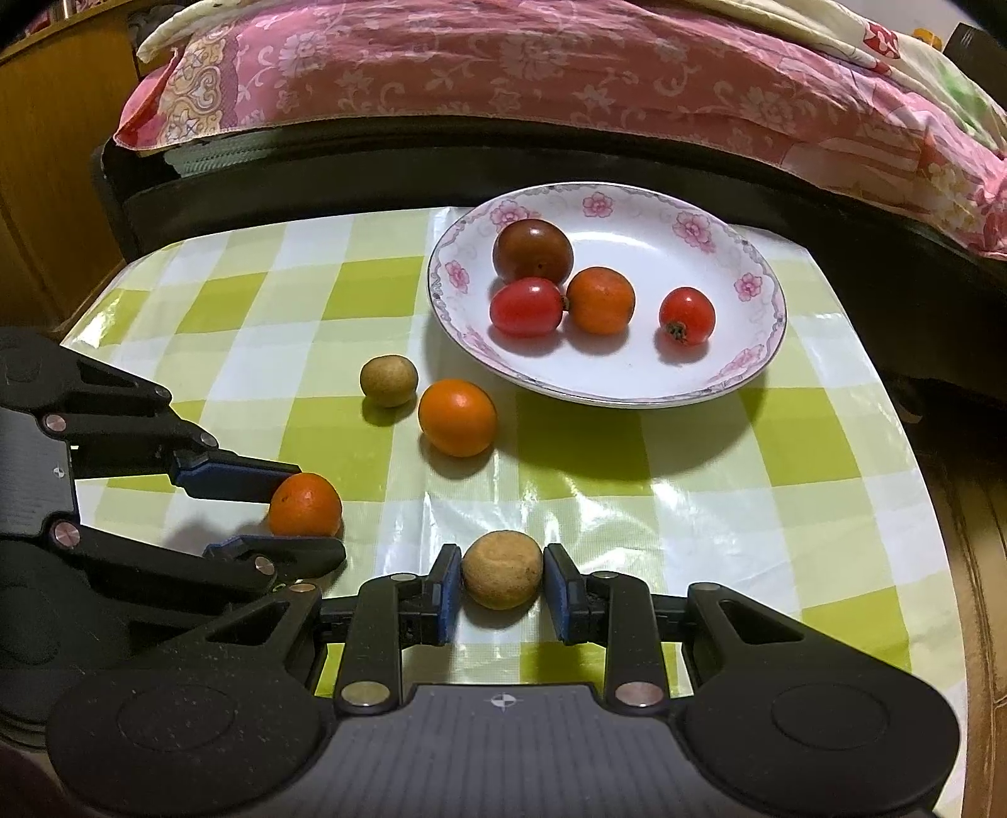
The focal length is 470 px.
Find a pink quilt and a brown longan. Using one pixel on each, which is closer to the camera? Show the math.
Pink quilt: pixel (503, 56), depth: about 22.4 cm
Brown longan: pixel (501, 570), depth: about 13.7 cm
Depths: 13.7 < 22.4
Closer to the camera: brown longan
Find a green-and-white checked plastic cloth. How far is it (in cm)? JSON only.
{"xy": [303, 303], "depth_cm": 25.6}
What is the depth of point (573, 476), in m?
0.190
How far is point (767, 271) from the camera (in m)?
0.212
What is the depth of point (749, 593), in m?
0.156
